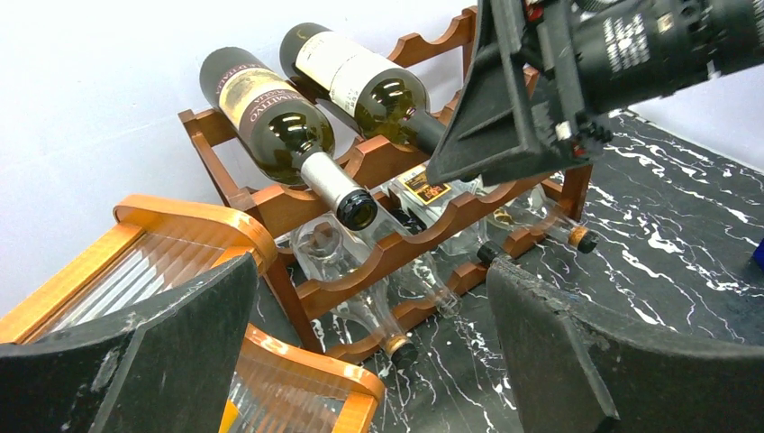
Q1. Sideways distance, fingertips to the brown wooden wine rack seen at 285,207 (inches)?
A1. Left 2.6 inches

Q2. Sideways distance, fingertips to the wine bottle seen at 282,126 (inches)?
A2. Left 2.9 inches

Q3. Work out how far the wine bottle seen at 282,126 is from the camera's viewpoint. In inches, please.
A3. 12.5 inches

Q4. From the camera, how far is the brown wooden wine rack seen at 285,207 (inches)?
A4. 11.5 inches

